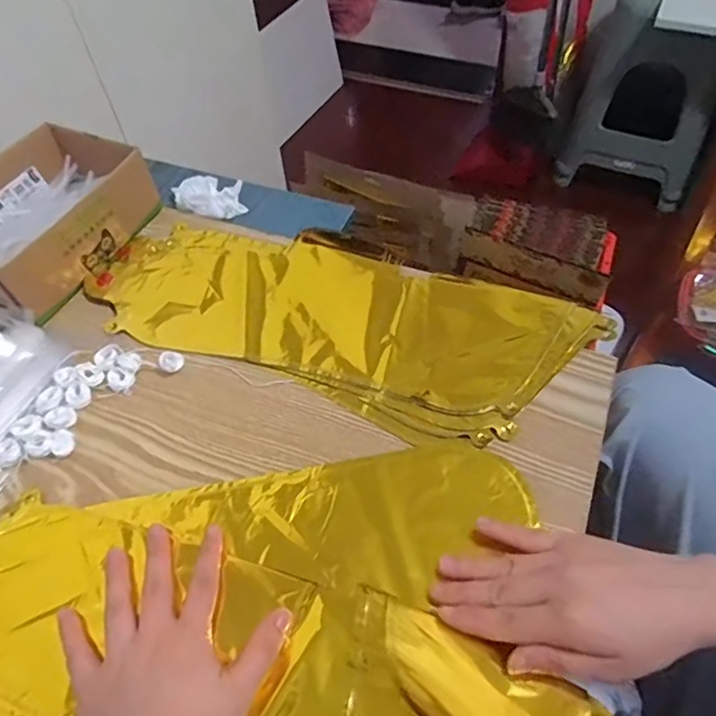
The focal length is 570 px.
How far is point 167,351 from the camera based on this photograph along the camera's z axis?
0.48 meters

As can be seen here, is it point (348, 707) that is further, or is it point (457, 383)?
point (457, 383)

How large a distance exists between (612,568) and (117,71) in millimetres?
1625

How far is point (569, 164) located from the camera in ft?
6.41

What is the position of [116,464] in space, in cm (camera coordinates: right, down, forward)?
(-18.1, 8.0, 42.9)

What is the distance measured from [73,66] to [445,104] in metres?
1.51

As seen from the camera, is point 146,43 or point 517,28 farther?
point 517,28

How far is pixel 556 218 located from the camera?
0.92 m

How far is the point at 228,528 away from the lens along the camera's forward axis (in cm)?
39.2

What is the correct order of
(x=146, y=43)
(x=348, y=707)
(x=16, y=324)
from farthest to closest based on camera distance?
(x=146, y=43)
(x=16, y=324)
(x=348, y=707)

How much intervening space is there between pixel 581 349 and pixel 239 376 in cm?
27.9

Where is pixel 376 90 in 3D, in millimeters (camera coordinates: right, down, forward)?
(72, -1028, 2203)

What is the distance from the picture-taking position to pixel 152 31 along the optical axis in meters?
1.40

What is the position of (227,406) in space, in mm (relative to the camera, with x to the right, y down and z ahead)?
(-104, 38, 454)

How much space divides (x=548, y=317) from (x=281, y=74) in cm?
201.7

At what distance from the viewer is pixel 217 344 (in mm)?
492

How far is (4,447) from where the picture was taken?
16.97 inches

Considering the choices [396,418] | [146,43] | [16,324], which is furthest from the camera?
[146,43]

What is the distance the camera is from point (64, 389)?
462mm

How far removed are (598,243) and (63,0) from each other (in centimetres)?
87.6

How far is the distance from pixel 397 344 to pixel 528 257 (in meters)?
0.36

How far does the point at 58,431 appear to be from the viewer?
1.438 ft
